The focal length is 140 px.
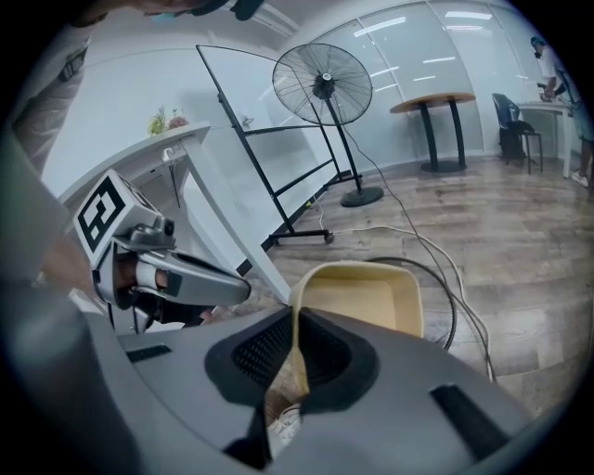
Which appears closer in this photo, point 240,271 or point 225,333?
point 225,333

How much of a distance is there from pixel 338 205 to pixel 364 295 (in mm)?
1289

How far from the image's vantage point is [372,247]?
0.686 m

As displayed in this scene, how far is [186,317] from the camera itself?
0.423 feet

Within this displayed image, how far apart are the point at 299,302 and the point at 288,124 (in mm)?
1371

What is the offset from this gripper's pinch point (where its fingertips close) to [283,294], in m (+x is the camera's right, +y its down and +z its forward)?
(-0.062, 0.178, 0.465)

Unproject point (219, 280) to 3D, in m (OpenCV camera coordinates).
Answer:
(-0.076, 0.038, 0.120)

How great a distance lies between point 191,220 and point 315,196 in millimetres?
1434

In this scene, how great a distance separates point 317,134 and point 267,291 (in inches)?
91.18

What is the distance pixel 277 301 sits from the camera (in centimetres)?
69.1

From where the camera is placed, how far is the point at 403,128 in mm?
1424

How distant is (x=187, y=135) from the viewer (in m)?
0.276

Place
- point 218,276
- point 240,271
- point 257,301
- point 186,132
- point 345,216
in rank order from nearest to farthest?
point 218,276 < point 186,132 < point 257,301 < point 240,271 < point 345,216

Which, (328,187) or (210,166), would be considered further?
(328,187)

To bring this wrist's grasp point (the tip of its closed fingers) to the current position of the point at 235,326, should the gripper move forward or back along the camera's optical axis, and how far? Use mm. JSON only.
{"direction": "back", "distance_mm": 37}

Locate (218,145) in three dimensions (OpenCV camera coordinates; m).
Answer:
(-0.612, -0.719, 0.850)

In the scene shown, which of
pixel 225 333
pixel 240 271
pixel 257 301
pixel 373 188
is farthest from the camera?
pixel 373 188

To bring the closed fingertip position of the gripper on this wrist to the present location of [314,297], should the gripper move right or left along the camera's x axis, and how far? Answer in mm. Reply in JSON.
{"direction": "right", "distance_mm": 23}

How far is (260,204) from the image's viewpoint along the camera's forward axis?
3.782ft

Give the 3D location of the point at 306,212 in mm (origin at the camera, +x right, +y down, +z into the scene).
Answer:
(79, -305, 1536)

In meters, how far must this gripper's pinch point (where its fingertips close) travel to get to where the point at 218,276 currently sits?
0.077

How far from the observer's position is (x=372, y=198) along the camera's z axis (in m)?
1.085

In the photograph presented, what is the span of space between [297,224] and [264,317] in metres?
1.295

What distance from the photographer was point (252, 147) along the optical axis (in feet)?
3.514

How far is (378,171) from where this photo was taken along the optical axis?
1822 mm

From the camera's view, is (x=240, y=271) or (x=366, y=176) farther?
(x=366, y=176)

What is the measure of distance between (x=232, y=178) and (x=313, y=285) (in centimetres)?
109.8
